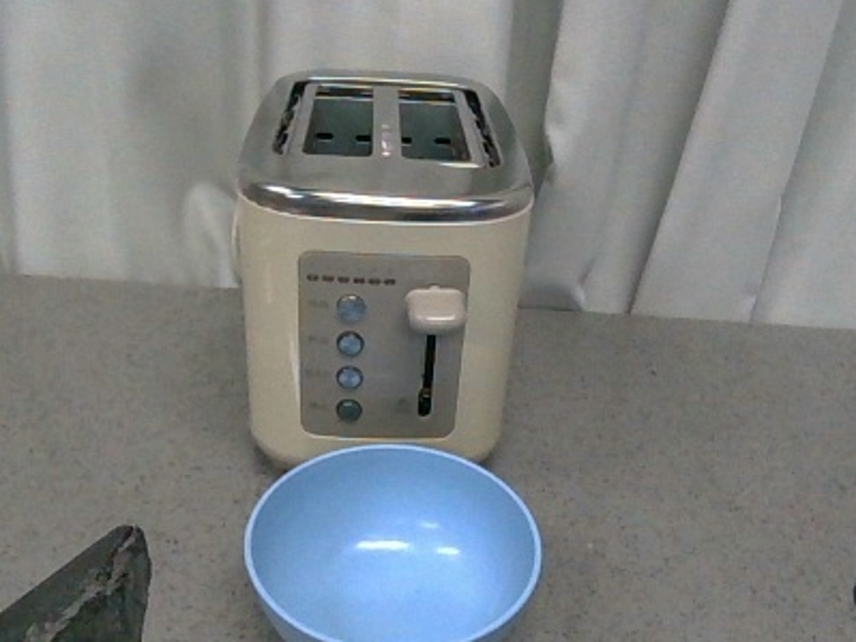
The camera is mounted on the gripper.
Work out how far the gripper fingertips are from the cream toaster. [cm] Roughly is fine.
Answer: 33 centimetres.
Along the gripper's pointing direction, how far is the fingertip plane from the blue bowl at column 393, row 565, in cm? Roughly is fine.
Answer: 27 centimetres.
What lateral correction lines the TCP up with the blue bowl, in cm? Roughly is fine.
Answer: Left by 2 centimetres.
